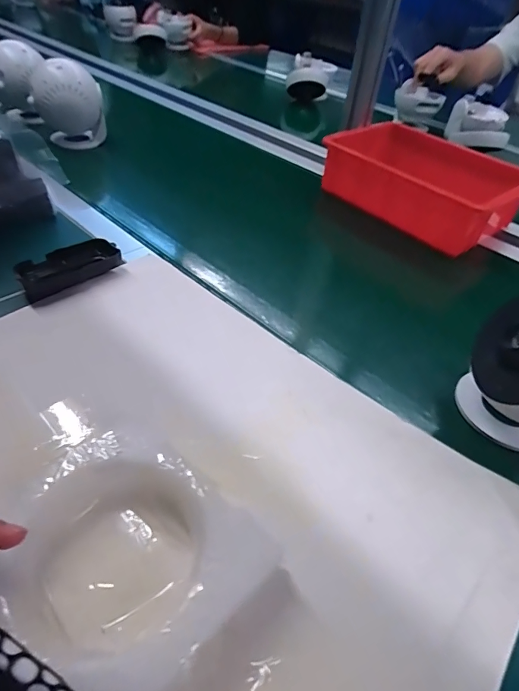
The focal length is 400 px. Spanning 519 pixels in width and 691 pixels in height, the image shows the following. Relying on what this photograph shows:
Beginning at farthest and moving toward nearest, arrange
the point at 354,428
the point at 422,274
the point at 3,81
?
1. the point at 422,274
2. the point at 3,81
3. the point at 354,428

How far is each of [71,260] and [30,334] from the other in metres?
0.096

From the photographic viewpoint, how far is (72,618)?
23.7 cm

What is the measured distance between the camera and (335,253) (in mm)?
1024

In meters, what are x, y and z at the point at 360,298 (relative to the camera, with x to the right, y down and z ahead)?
(0.280, -0.131, 1.105)

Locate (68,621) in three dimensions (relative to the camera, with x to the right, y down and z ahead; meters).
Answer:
(-0.113, 0.163, 0.236)

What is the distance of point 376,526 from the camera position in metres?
0.298

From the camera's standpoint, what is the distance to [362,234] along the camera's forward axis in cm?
98.4

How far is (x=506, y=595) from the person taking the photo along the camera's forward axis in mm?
267

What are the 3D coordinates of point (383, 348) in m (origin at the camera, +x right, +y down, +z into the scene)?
(0.362, 0.008, 1.164)

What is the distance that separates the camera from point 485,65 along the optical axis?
1.119m

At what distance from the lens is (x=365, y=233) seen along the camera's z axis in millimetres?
983

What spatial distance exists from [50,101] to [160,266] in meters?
0.469

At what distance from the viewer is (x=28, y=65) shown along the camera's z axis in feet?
2.412

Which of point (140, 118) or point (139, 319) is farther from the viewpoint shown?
point (140, 118)

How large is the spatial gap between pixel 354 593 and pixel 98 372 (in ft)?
1.055

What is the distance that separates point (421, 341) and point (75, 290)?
3.118ft

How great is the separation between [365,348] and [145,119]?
2.639 ft

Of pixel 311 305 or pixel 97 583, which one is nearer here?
pixel 97 583

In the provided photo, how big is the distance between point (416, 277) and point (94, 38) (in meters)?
1.988

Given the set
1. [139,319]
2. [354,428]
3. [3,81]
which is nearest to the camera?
[354,428]

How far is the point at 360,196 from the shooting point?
0.667m

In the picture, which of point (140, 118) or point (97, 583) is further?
point (140, 118)
